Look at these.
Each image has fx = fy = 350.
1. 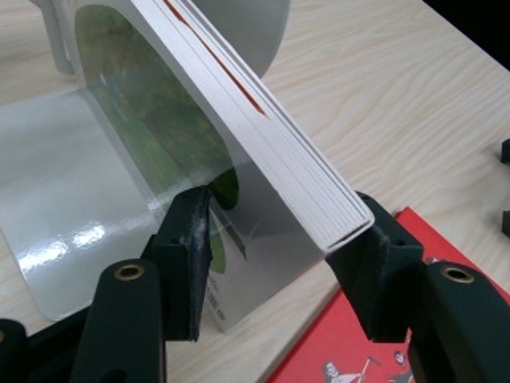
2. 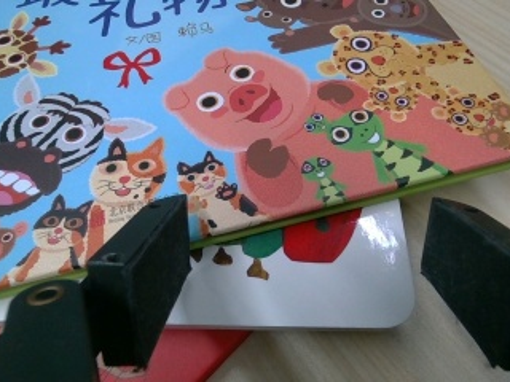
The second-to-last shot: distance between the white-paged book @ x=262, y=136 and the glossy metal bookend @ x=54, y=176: 15.9cm
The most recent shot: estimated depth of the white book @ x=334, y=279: 10.1cm
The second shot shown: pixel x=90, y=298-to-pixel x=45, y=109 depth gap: 6.4cm
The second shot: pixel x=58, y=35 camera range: 15.3cm
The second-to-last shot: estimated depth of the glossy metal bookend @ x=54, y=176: 19.2cm
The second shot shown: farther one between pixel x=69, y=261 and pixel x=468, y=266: pixel x=69, y=261
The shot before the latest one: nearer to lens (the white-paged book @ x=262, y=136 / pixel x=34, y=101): the white-paged book @ x=262, y=136
